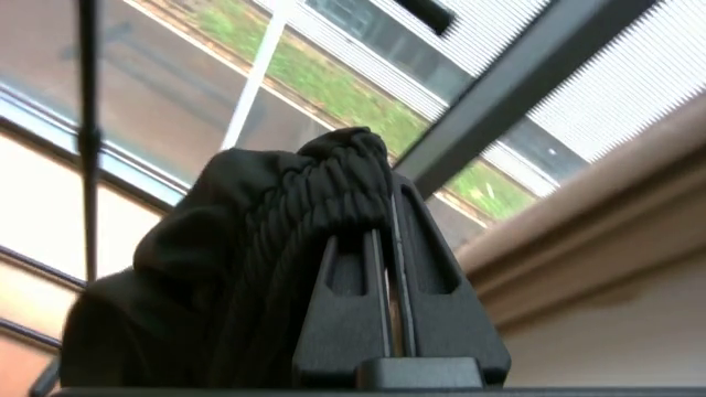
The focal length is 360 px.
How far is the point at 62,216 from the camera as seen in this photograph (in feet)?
3.689

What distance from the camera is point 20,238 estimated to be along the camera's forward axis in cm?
104.0

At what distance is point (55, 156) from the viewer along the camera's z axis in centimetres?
122.0

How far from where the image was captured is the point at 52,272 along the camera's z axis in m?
1.072

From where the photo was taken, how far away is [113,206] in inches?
48.35

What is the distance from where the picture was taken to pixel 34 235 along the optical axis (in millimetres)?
1063

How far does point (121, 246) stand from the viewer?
46.47 inches
